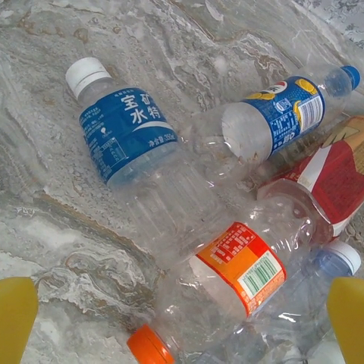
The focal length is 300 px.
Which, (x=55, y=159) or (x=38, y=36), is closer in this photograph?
(x=55, y=159)

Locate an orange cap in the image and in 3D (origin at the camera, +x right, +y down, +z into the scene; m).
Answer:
[149, 345], at (-0.020, 0.102, 0.182)

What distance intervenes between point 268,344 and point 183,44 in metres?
0.292

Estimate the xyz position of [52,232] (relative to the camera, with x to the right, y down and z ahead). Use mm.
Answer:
(-94, 37, 213)

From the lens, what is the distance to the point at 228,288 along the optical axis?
192mm

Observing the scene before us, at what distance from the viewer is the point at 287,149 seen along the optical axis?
12.53 inches

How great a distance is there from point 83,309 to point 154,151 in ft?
0.400

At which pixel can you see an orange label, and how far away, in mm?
[240,271], 198 mm

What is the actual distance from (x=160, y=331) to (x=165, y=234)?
0.077m

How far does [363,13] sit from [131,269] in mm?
453

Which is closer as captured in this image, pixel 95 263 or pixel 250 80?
pixel 95 263

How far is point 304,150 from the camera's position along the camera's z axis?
1.063ft

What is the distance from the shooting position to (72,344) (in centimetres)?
19.9

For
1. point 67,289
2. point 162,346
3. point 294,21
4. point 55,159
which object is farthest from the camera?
point 294,21

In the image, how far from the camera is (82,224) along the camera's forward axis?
22.3cm

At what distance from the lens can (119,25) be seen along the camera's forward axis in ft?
0.928

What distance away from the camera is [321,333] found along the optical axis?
264 mm

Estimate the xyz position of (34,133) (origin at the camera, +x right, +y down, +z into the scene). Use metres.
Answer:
(-0.114, -0.038, 0.227)

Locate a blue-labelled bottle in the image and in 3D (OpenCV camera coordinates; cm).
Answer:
(124, 129), at (-3.7, -3.3, 18.9)

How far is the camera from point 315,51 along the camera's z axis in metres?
0.381
